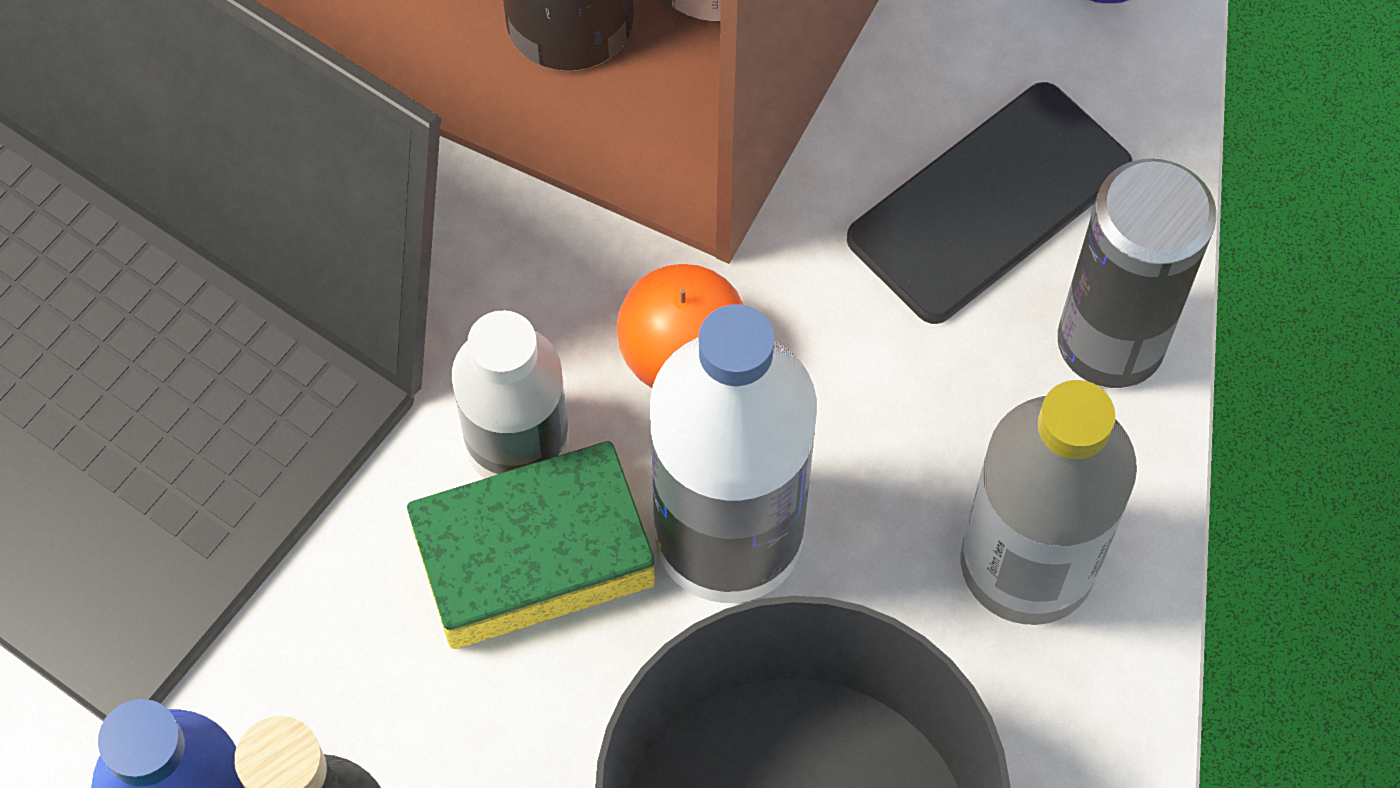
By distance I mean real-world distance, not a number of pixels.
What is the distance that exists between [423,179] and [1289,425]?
1158 mm

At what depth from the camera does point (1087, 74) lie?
4.115 ft

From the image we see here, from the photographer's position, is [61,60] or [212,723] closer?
[212,723]

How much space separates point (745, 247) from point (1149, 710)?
30.2 cm

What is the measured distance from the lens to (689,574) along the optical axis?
110.8 centimetres

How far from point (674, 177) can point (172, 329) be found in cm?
25.8

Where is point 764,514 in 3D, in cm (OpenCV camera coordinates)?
(2.8, 5.2, 103.8)

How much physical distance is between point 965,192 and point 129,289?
0.41 metres

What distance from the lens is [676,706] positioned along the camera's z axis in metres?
1.08

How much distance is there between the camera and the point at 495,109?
1.24 metres

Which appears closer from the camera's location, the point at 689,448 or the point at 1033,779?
the point at 689,448

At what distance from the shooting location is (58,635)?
1106 millimetres

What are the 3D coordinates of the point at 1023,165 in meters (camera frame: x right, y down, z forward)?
(0.163, -0.115, 1.221)

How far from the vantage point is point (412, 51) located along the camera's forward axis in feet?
4.10

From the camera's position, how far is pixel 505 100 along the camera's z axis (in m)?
1.24

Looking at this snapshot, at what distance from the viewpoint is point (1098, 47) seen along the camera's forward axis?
126.1 centimetres

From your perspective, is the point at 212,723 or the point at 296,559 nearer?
the point at 212,723
